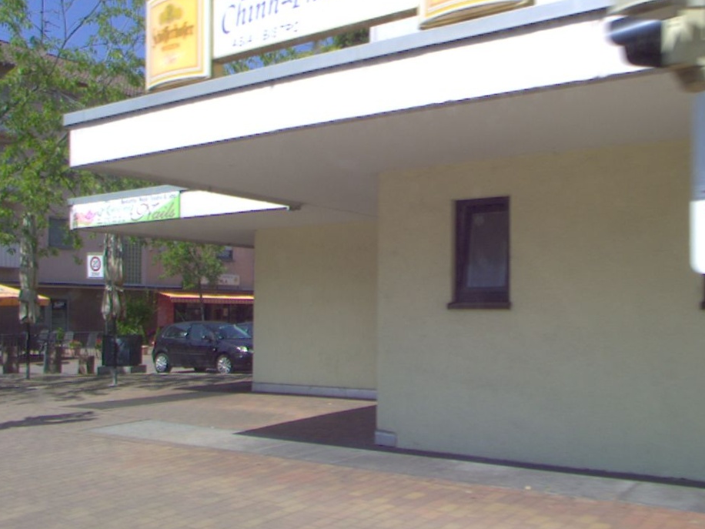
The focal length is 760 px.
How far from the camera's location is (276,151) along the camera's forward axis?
6743 millimetres

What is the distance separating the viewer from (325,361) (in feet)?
39.6

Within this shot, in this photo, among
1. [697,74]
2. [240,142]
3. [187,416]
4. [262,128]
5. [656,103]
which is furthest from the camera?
[187,416]

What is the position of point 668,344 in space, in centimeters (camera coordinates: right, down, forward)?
(258, 63, 595)

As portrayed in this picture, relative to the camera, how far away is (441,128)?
18.9 feet

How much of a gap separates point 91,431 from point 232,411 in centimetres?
197

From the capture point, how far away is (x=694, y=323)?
583cm

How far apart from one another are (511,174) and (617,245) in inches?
47.2

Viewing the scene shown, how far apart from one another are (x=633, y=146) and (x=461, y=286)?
203cm

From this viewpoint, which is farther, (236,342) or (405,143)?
(236,342)

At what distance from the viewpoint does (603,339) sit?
247 inches

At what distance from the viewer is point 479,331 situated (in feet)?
22.9

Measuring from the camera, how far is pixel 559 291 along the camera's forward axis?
655cm

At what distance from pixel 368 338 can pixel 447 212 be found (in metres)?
4.68

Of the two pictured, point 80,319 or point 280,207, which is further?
point 80,319

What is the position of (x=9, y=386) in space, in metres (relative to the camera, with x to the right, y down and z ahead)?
(-6.45, 2.21, 14.84)

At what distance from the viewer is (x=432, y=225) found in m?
7.38

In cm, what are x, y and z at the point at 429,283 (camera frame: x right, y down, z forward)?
(76, 18, 738)

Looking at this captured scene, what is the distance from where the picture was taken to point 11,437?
849 cm

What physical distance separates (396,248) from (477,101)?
2.96 metres

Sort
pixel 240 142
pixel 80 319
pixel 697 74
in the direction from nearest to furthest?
pixel 697 74, pixel 240 142, pixel 80 319

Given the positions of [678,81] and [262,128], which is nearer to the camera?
[678,81]

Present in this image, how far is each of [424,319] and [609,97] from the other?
3.16 m
